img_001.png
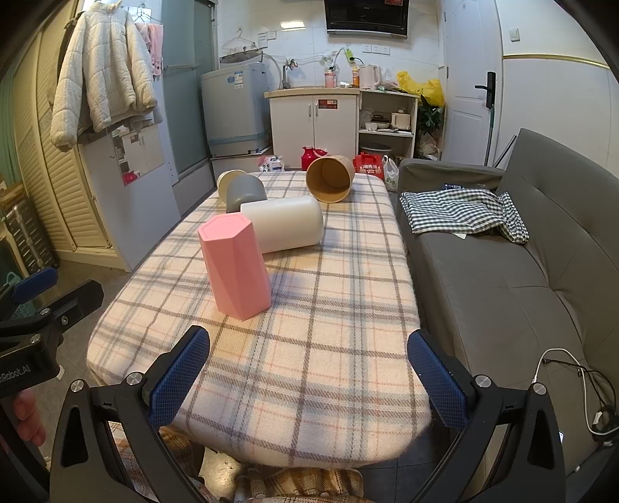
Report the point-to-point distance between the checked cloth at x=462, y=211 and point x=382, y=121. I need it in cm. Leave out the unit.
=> 146.7
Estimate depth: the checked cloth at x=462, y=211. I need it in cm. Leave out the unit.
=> 75.7
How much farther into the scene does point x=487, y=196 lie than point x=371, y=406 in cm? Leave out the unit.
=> 60.4
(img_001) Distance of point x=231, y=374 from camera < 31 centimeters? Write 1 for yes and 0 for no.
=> 1
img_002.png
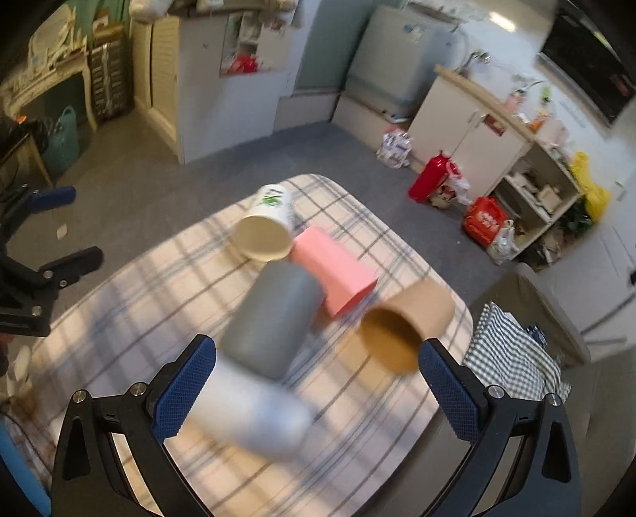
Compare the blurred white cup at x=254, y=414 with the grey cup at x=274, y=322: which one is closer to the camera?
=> blurred white cup
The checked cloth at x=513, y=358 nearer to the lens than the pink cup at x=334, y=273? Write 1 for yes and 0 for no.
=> 0
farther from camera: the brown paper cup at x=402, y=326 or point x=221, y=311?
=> brown paper cup at x=402, y=326
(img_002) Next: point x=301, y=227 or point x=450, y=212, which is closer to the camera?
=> point x=301, y=227
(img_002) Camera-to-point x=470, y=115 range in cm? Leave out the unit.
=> 108.0
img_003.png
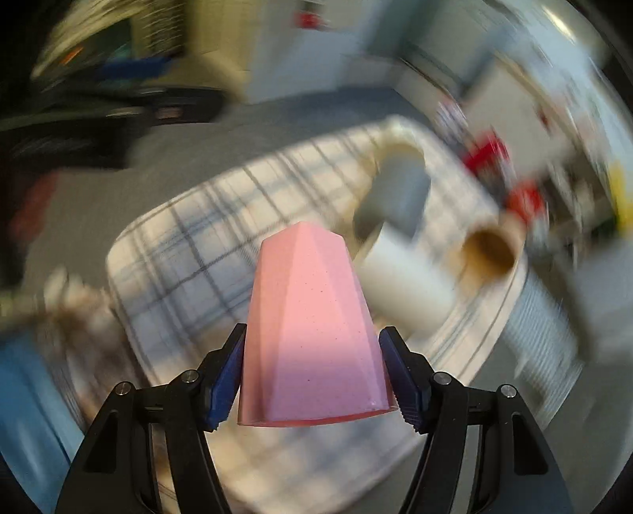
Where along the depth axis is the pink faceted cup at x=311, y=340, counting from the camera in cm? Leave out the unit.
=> 8.5
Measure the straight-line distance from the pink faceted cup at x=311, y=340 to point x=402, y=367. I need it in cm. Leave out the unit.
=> 3.5
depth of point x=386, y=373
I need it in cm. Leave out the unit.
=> 8.8
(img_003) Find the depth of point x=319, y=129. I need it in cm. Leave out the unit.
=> 107.6
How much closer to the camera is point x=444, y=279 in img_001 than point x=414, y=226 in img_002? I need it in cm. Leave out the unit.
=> 70.3
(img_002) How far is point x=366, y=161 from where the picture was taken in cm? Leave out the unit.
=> 148.9
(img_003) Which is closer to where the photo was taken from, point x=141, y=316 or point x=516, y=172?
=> point x=141, y=316
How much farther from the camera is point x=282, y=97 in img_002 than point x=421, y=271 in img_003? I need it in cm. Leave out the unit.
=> 100.9
